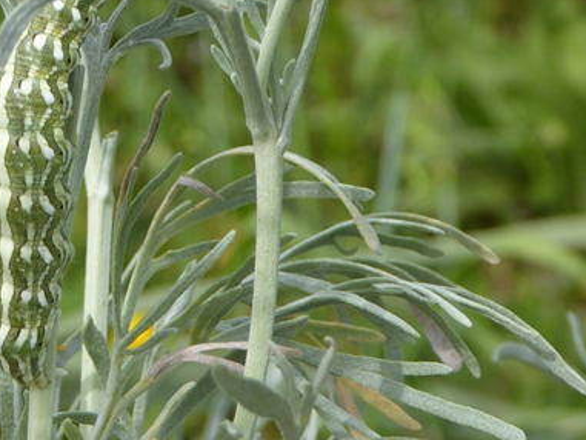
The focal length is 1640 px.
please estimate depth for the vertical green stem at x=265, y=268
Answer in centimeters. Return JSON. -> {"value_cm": 12.6}
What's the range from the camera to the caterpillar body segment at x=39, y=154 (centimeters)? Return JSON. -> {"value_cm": 13.7}
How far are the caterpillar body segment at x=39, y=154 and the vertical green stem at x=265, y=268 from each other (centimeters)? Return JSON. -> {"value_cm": 2.3}
